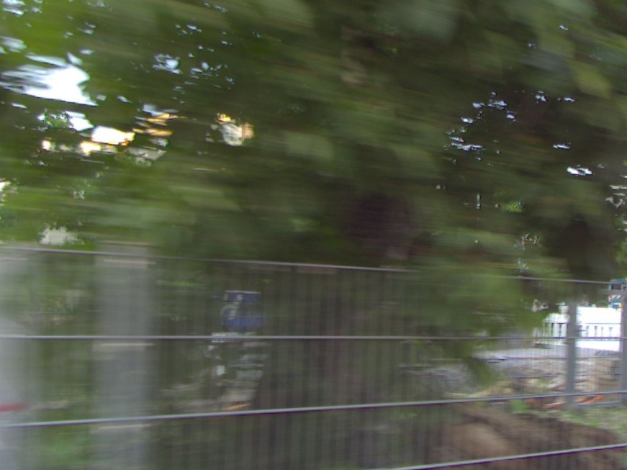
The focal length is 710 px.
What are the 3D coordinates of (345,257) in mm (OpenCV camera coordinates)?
(135, 92, 3004)

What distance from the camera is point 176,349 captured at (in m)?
1.98

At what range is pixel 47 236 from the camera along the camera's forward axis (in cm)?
217

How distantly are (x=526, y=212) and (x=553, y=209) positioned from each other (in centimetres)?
9

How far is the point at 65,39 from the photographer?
5.06 feet

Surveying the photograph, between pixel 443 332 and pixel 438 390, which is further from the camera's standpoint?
pixel 438 390

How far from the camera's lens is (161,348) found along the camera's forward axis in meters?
2.23

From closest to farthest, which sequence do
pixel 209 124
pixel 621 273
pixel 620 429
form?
pixel 209 124 → pixel 621 273 → pixel 620 429

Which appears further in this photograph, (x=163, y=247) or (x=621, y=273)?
(x=621, y=273)

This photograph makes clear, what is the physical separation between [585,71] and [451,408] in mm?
2527

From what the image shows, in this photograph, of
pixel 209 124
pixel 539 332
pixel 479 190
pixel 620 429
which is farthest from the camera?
pixel 620 429

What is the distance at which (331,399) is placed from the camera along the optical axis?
116 inches

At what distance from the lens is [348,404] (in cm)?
327

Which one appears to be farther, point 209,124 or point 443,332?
point 443,332

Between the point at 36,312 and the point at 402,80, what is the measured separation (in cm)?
134

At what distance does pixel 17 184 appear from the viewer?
2.89 m

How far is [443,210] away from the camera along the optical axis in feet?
8.07

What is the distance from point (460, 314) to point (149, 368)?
3.05 feet

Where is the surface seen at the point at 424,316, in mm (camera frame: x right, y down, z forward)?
(344, 242, 2165)

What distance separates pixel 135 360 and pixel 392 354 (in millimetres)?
811

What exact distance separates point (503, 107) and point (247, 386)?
1.47 m

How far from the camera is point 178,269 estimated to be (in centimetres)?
197

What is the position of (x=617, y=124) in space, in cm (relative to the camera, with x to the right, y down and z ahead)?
(96, -33, 225)
